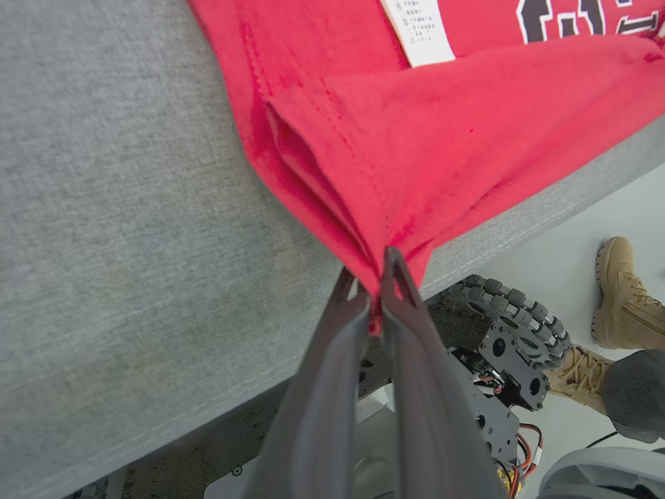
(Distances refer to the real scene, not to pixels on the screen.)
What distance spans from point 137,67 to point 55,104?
2.2 cm

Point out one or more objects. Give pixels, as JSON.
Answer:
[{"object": "tan boot", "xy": [621, 299]}]

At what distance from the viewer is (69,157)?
9.1 centimetres

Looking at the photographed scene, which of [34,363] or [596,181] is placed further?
[596,181]

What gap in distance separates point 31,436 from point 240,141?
105 mm

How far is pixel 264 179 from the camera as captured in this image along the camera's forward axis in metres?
0.107

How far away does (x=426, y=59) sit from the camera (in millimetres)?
125

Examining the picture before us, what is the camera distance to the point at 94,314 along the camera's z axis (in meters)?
0.102

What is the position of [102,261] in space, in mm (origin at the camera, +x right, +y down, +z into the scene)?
(-64, 3, 100)

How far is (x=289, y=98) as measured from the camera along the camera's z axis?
0.103 meters

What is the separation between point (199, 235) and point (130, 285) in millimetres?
24

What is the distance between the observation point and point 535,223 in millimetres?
199

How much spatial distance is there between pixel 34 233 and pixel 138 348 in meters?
0.043

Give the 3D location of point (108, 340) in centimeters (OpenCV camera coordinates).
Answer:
(-6.6, 2.7, 10.5)

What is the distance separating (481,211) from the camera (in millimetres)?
151

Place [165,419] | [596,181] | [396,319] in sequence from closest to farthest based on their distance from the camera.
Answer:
[396,319]
[165,419]
[596,181]

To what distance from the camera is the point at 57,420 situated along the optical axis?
0.341ft
